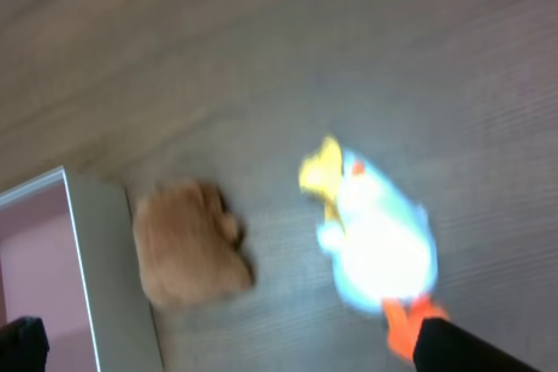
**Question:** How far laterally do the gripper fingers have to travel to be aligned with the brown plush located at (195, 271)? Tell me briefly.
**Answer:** Should be 24 millimetres left.

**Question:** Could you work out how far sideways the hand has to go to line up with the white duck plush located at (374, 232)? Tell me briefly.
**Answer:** Around 111 millimetres right.

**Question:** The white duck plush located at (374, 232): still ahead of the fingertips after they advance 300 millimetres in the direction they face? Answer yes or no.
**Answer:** No.

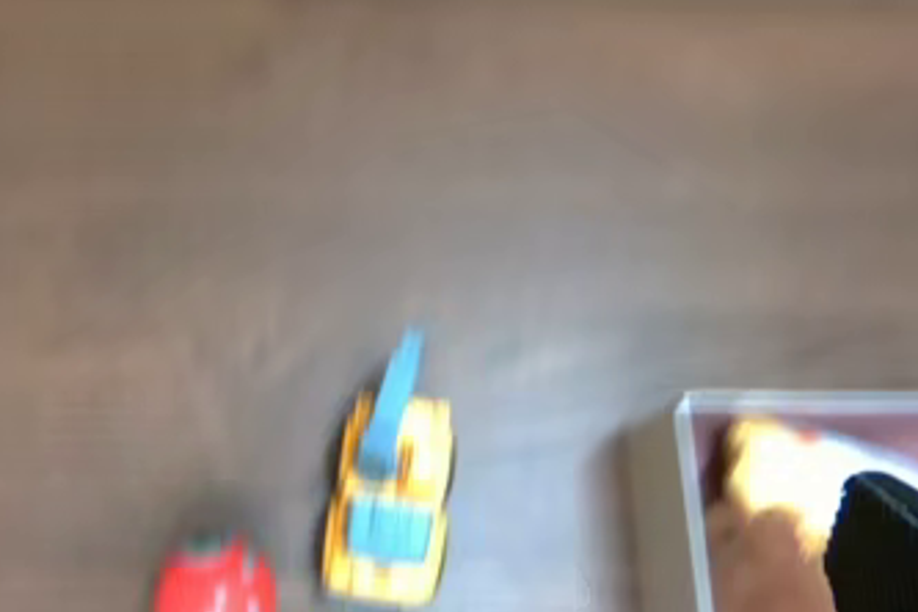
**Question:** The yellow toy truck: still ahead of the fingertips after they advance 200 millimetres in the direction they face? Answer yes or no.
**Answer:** Yes.

